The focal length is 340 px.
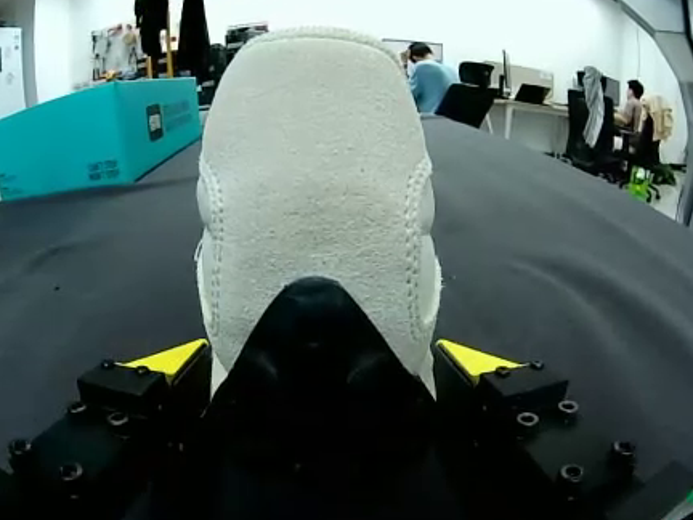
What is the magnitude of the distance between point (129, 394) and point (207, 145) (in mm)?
60

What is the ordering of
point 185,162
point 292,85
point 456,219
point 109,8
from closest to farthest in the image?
point 292,85 → point 456,219 → point 185,162 → point 109,8

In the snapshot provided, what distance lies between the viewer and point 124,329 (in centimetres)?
14.7

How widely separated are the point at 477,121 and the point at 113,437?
2570mm

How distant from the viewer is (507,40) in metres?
2.693

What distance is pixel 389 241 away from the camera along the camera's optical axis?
78 millimetres

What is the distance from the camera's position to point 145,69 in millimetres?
2103

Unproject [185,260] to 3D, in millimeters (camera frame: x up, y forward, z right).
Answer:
(-3, 210, -108)

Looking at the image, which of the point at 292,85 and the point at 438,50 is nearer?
the point at 292,85

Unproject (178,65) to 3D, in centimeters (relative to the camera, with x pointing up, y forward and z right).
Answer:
(137.9, 192.3, -120.4)

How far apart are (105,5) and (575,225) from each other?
4027mm

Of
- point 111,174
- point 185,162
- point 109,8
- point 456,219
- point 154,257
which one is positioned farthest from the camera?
point 109,8

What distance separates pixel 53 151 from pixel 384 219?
0.503 m

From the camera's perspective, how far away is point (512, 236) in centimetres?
24.1

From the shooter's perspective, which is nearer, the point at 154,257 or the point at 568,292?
the point at 568,292

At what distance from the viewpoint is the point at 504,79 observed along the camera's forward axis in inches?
107.69

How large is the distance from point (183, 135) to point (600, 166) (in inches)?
115.84

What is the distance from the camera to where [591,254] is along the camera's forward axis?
21.0 cm

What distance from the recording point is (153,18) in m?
1.580

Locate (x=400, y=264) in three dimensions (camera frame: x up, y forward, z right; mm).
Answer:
(-1, 79, 13)

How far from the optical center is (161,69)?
2.074 meters

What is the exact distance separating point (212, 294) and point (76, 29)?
13.604ft

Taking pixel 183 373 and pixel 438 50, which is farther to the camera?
pixel 438 50
